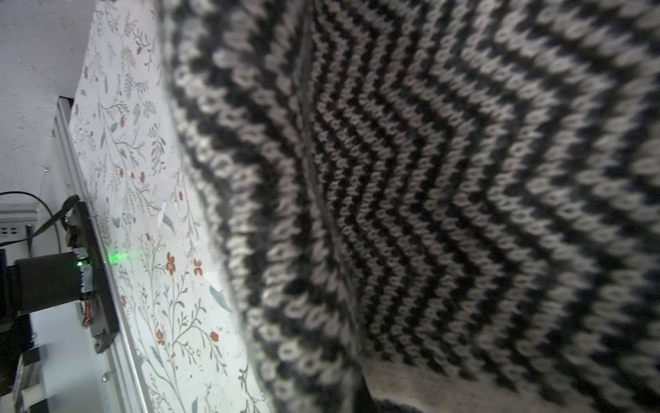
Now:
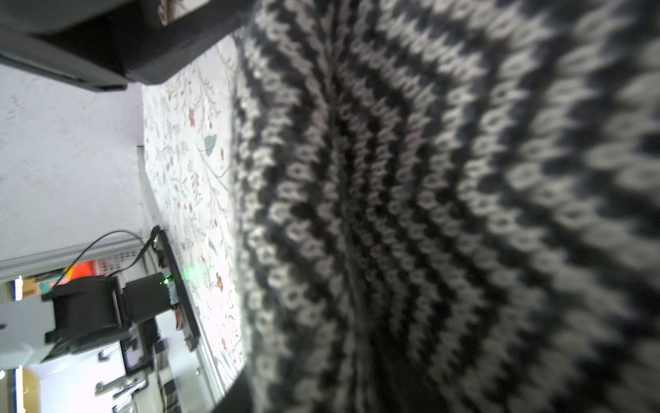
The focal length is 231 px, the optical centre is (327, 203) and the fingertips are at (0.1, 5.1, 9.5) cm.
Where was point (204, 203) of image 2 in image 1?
[168, 173]
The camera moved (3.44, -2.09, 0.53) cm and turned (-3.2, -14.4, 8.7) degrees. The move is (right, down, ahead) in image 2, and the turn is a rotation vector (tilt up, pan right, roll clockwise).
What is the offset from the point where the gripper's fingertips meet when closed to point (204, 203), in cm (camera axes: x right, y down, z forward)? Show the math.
Same point in image 1: (168, 173)
Lens distortion: small
With the camera's turn undone = (168, 173) rotated by (3.2, 14.4, -8.7) degrees = (238, 182)
Disparity in x = 238 − 204 = 34 px
Pixels from centre = 238 − 327 = -89 px
Depth = (focal length × move right − pixels from centre × move ahead) ÷ disparity = (231 × 3.44 − (-89) × 0.53) ÷ 34 = (794.64 − (-47.17)) ÷ 34 = 841.81 ÷ 34 = 24.8 cm
Right of the camera = (x − centre x) × depth ÷ focal length = (204 − 327) × 24.8 ÷ 231 = -13.2 cm
Down from the camera = (y − centre y) × depth ÷ focal length = (203 − 203) × 24.8 ÷ 231 = 0.0 cm
From the fingertips = (right, down, depth) − fingertips = (-13.2, 0.0, 24.8) − (0.1, 5.1, 9.5) = (-13.3, -5.1, 15.3) cm
Between the fingers? no
